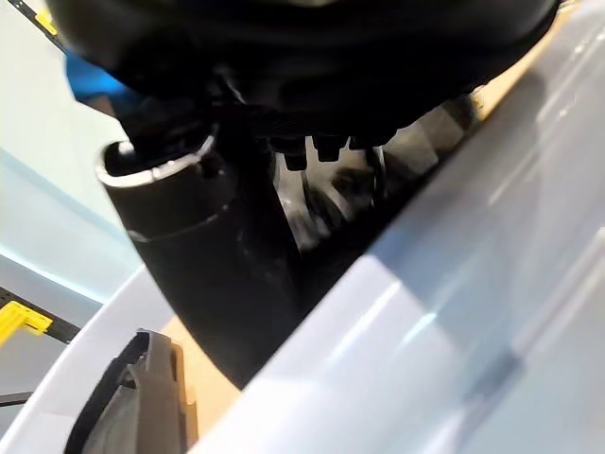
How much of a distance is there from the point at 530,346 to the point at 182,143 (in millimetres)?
109

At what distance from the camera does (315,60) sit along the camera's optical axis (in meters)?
0.049

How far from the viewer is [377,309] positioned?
0.063 m

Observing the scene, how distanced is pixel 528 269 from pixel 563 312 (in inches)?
0.67

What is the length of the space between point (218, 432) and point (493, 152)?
8.9 centimetres

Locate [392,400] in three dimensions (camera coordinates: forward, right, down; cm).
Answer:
(6.1, 2.0, 3.5)

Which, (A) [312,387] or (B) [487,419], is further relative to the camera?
(B) [487,419]

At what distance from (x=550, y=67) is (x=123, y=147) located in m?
0.100

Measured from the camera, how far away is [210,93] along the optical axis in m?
0.054

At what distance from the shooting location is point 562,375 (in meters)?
0.082

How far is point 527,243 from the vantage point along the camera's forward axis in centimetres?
6.4

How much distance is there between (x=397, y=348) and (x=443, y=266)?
20mm

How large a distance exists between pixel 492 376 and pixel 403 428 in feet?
0.104

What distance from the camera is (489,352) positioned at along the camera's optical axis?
2.73 inches

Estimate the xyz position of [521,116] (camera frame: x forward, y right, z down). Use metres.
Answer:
(0.068, 0.052, -0.028)

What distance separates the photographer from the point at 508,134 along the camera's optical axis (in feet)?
0.221

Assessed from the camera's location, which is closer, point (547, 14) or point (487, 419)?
point (547, 14)

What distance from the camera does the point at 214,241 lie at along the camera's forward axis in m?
0.057

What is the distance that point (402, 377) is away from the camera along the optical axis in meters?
0.061

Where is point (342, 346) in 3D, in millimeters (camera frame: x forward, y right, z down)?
(62, 9, 24)

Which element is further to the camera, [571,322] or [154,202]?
[571,322]
